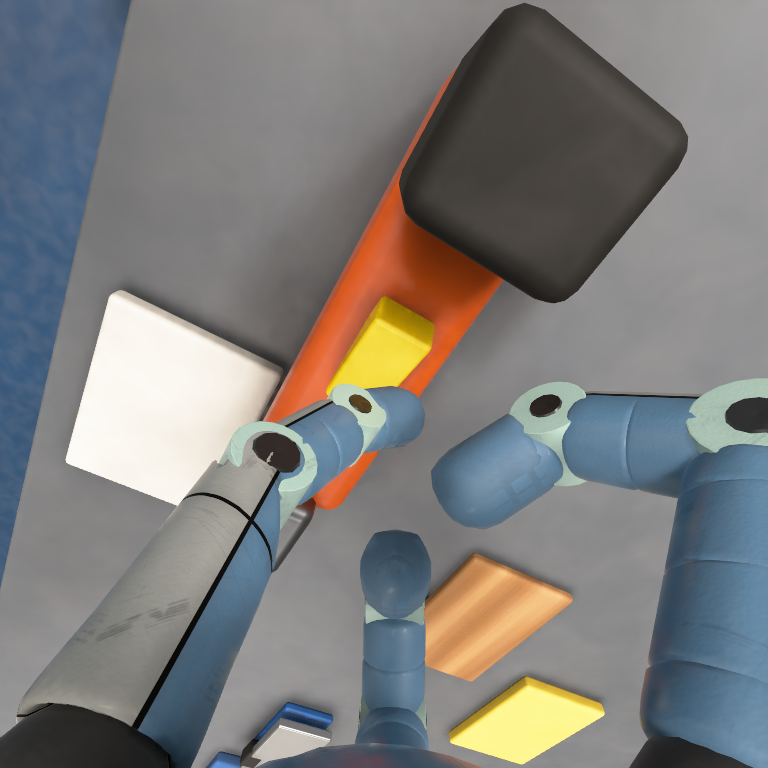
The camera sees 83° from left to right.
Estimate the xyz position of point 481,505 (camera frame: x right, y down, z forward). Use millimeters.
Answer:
(19, 24, 87)

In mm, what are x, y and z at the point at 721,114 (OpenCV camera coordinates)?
(138, -110, 178)

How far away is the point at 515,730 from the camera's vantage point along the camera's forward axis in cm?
40.6

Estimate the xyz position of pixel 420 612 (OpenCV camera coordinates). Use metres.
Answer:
(0.010, 0.062, 0.118)

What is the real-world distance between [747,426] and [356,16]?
18.8 centimetres

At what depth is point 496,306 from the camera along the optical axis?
0.218m

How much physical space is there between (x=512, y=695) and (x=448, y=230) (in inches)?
16.72

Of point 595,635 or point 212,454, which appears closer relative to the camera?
point 212,454

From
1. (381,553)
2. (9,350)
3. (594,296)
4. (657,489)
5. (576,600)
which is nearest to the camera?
(657,489)

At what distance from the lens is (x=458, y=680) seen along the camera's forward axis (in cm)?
38.6

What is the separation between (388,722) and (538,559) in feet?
0.758

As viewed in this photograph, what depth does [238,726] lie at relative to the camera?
0.432m

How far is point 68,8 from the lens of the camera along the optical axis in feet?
2.736

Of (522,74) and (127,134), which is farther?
(127,134)

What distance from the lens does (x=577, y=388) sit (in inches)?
3.54

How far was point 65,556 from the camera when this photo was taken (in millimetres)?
313

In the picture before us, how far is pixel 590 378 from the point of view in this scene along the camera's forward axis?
0.238 m

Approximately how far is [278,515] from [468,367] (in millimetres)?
176

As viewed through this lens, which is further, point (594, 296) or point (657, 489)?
point (594, 296)

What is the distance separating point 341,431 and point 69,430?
24.0 centimetres

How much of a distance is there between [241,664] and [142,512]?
18.4 cm

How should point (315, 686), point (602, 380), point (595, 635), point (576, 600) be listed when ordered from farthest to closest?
point (315, 686) > point (595, 635) > point (576, 600) > point (602, 380)

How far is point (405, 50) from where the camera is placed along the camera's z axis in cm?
16.9
